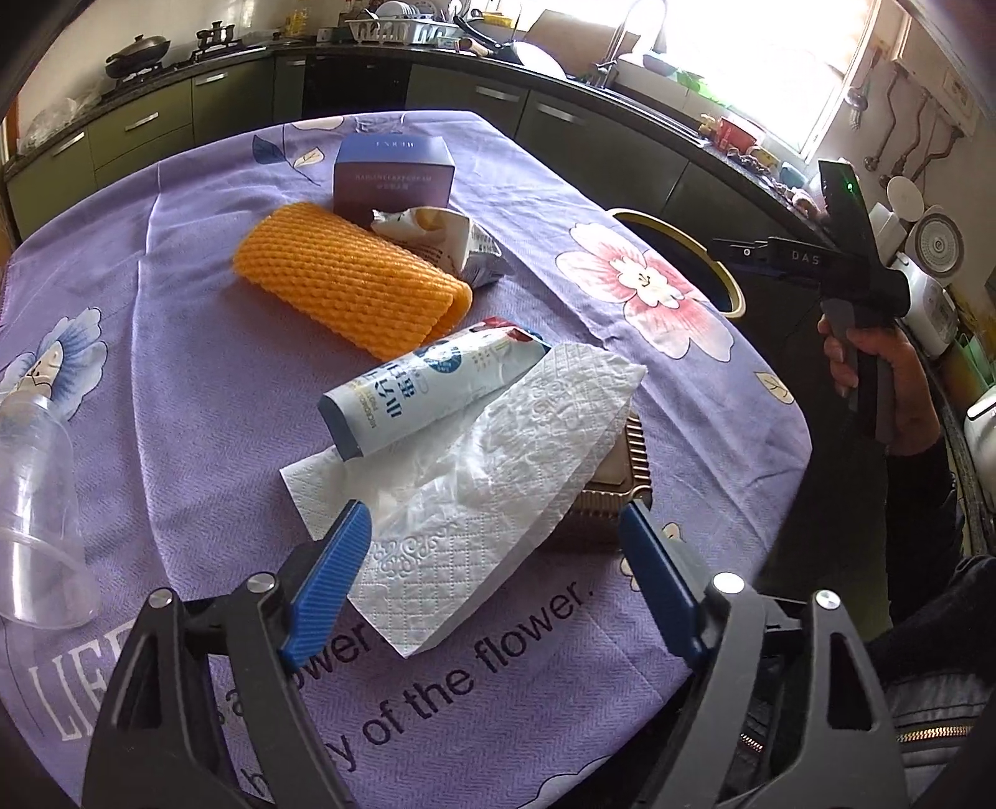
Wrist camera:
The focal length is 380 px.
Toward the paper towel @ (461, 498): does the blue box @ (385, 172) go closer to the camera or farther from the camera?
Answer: closer
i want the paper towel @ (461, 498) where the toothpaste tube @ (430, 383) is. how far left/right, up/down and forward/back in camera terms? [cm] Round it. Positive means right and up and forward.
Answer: -1, 4, 2
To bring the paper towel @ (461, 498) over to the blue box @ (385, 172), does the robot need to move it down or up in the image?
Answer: up
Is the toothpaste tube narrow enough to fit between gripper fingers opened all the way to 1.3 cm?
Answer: no
